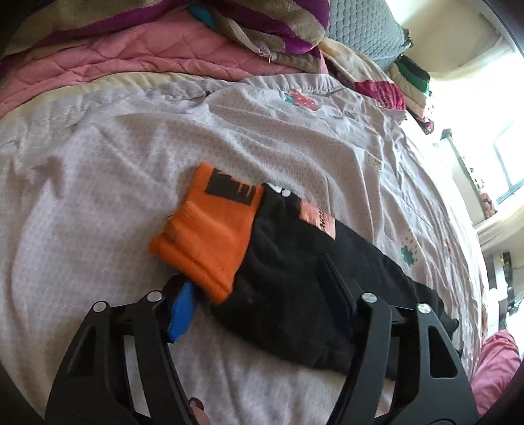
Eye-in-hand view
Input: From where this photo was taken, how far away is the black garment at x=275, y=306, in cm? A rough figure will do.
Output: 11 centimeters
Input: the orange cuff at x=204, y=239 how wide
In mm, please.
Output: 46 millimeters
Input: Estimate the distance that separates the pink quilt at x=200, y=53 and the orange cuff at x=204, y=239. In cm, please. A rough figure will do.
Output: 25 centimeters
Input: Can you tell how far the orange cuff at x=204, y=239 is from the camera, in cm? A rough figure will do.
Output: 11 centimeters
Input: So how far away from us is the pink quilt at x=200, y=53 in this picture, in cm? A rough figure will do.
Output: 20 centimeters
